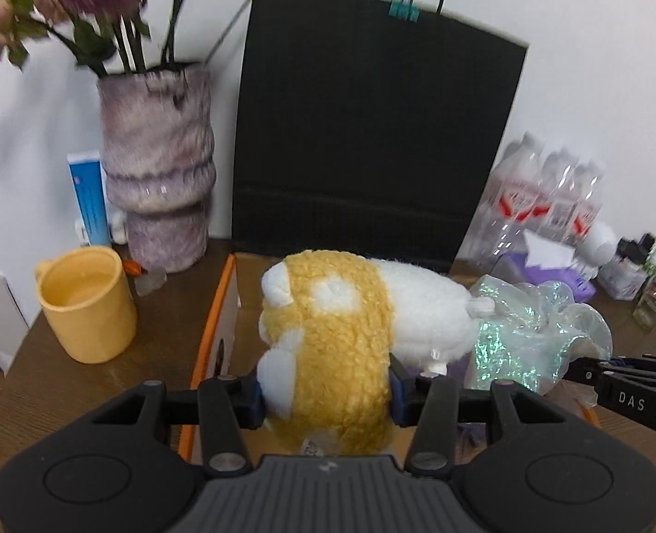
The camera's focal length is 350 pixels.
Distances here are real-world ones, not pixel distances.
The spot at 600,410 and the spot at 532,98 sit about 0.430 m from each other.
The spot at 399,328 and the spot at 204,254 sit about 0.349 m from each other.
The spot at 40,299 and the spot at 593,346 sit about 0.446 m from each other.
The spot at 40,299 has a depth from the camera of 0.232 m.
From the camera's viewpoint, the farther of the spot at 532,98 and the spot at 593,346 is the spot at 532,98.
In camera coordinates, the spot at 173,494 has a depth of 0.046 m.
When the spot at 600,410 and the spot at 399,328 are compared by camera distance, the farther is the spot at 600,410.
